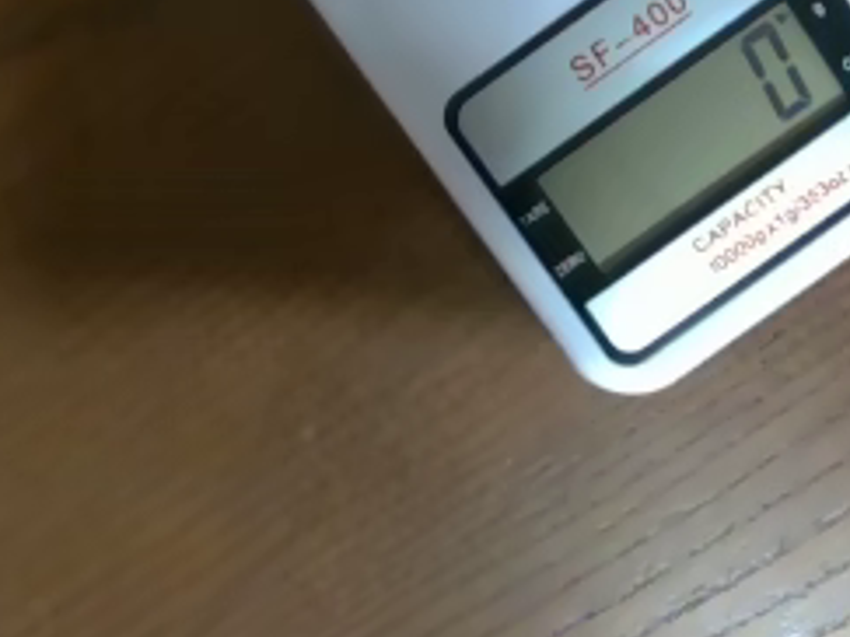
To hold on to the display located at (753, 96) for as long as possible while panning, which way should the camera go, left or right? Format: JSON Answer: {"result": "right"}
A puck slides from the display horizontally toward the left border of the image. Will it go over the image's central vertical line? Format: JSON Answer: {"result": "yes"}
